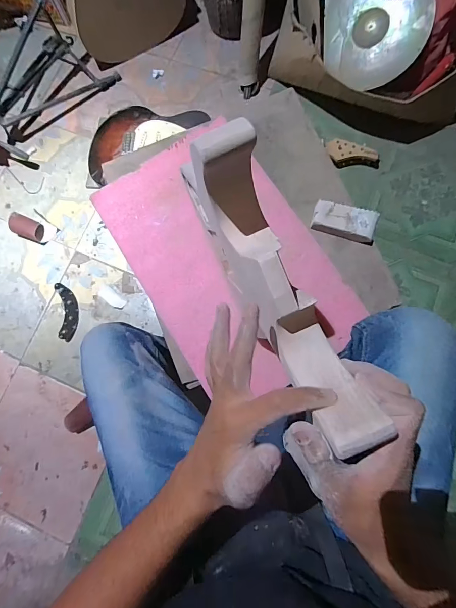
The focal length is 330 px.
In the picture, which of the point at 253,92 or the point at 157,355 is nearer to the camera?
the point at 157,355

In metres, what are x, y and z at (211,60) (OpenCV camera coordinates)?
(-0.063, -0.885, 1.182)

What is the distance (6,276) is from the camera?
1082mm

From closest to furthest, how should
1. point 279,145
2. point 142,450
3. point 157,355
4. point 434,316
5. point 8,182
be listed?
point 142,450 < point 434,316 < point 157,355 < point 279,145 < point 8,182

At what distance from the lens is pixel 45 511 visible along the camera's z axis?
3.207ft

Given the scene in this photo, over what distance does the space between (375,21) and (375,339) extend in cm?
89.0

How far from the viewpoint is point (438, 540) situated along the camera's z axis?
0.983 metres

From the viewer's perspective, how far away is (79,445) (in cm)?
100.9

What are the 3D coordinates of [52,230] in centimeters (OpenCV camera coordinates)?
(-59.9, -25.2, 109.1)

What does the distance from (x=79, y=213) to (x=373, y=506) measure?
3.746 ft

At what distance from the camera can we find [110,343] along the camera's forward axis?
555 mm

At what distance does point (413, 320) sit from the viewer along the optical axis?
54.6cm

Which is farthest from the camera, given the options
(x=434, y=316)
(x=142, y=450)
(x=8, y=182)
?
(x=8, y=182)

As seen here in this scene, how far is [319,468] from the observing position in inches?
10.30

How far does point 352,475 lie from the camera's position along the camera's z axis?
0.873 ft

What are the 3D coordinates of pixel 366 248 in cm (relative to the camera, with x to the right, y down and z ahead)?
(26.3, -10.8, 65.6)

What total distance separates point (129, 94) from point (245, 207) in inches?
44.23

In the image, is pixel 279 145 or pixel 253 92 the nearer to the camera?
pixel 279 145

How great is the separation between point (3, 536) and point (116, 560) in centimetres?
96.8

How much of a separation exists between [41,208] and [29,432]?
732 mm

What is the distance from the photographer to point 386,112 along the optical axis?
104.4cm

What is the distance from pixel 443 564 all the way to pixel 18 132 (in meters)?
1.890
